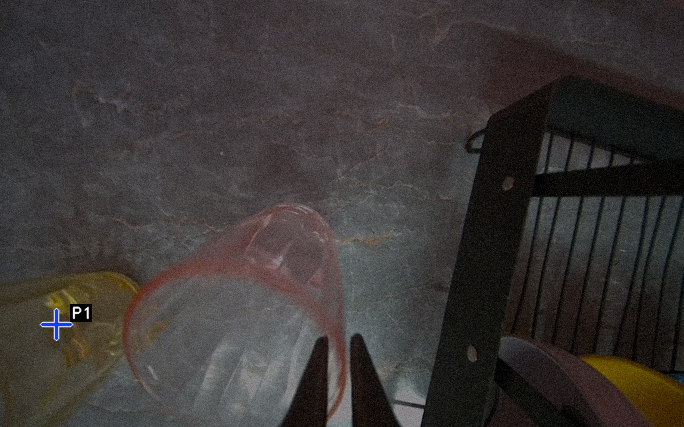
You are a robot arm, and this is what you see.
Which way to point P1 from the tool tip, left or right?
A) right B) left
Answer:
B
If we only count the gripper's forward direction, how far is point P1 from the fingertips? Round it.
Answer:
2 centimeters.
